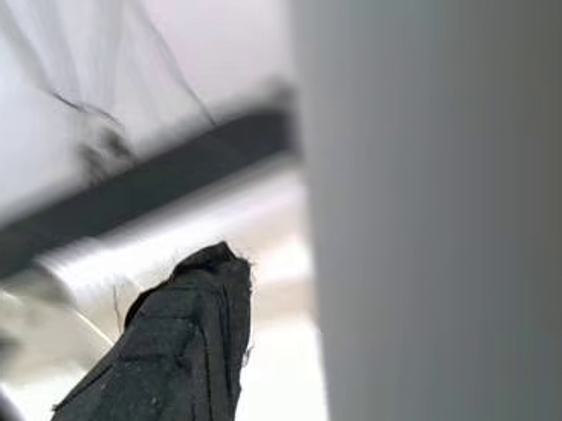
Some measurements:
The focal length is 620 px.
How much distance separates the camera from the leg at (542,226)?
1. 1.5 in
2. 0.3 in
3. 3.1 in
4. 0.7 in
1.
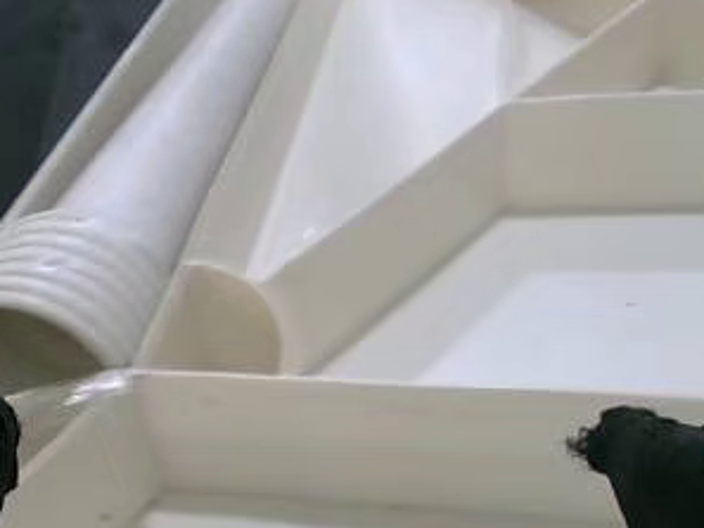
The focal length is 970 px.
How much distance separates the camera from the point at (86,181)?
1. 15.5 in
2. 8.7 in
2.
